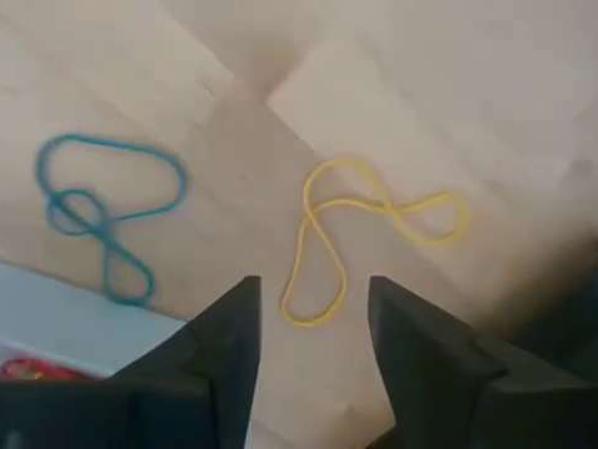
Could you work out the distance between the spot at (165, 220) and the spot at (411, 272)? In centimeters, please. Roughly 12.7 centimeters.
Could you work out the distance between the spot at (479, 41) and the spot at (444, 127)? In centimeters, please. Roughly 3.7 centimeters.
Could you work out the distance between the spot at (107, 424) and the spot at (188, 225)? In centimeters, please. Roughly 16.4 centimeters.
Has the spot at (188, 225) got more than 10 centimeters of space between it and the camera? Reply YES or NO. YES
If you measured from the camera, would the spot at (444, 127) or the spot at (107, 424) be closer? That would be the spot at (107, 424).
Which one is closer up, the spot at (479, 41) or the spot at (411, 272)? the spot at (479, 41)
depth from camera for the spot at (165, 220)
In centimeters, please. Roughly 19.2 centimeters.
